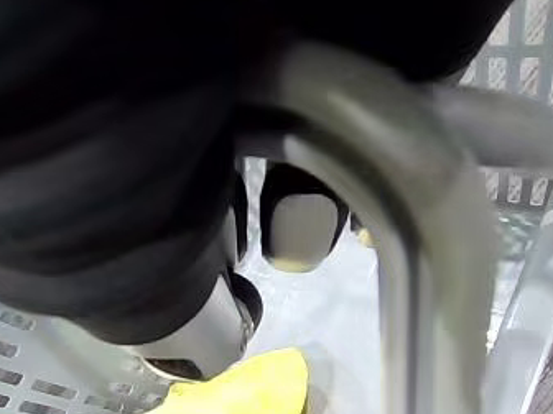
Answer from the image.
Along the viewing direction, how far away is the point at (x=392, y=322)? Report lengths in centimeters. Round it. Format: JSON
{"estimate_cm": 8}

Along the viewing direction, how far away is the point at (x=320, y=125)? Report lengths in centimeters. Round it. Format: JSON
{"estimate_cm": 7}

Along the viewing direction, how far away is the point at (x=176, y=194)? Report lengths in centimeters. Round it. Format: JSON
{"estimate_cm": 6}

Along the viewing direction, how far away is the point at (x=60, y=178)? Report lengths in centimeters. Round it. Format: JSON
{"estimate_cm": 5}

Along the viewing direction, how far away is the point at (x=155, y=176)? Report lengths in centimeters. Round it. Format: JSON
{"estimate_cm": 6}

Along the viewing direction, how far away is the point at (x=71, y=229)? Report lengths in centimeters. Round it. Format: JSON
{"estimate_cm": 6}

